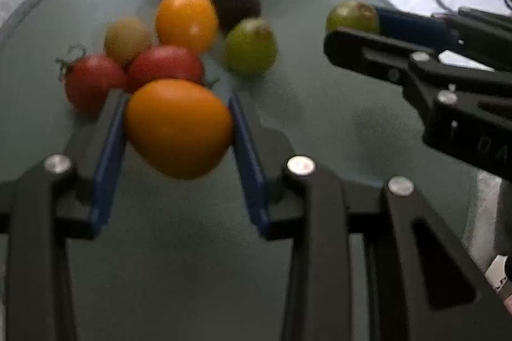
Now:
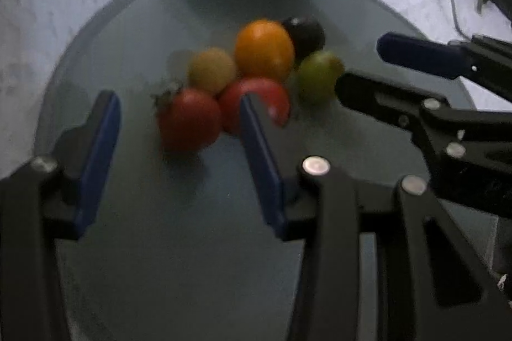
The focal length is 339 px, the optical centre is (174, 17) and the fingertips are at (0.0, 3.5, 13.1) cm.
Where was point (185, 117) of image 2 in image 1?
[89, 81]
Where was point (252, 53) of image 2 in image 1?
[170, 22]
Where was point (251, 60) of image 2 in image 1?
[168, 29]
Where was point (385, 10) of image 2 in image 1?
out of view
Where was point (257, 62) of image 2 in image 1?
[174, 30]
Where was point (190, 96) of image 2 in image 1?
[95, 61]
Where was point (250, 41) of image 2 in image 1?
[168, 10]
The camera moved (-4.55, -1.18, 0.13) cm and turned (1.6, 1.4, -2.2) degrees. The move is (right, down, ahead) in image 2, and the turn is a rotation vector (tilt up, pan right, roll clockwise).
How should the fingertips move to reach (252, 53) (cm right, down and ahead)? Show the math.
Same point in image 1: (170, 22)
Lens distortion: small
Corrected for the turn = (170, 22) rotated by (-1.6, -1.4, 2.2) degrees = (161, 31)
Shift in x = 161 - 252 = -91 px
Pixels from centre = 161 - 174 = -13 px
Depth = (focal length * move right - pixels from centre * move ahead) / shift = (339 * (-4.55) - (-13) * 0.13) / (-91) = (-1542.45 - (-1.69)) / (-91) = -1540.76 / (-91) = 16.9 cm
Right of the camera ≈ 4.0 cm
Down from the camera ≈ 1.9 cm
Offset = (right, down, depth) - fingertips = (4.0, 1.9, 16.9) - (0.0, 3.5, 13.1) = (4.0, -1.6, 3.8) cm
Between the fingers? no
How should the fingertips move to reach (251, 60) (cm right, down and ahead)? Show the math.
Same point in image 1: (168, 29)
Lens distortion: small
Corrected for the turn = (168, 29) rotated by (-1.6, -1.4, 2.2) degrees = (159, 38)
Shift in x = 159 - 251 = -92 px
Pixels from centre = 159 - 174 = -15 px
Depth = (focal length * move right - pixels from centre * move ahead) / shift = (339 * (-4.55) - (-15) * 0.13) / (-92) = (-1542.45 - (-1.95)) / (-92) = -1540.5 / (-92) = 16.7 cm
Right of the camera = (x - centre x) * depth / focal length = (251 - 174) * 16.7 / 339 = 3.8 cm
Down from the camera = (y - centre y) * depth / focal length = (60 - 17) * 16.7 / 339 = 2.1 cm
Offset = (right, down, depth) - fingertips = (3.8, 2.1, 16.7) - (0.0, 3.5, 13.1) = (3.8, -1.4, 3.6) cm
Between the fingers? no
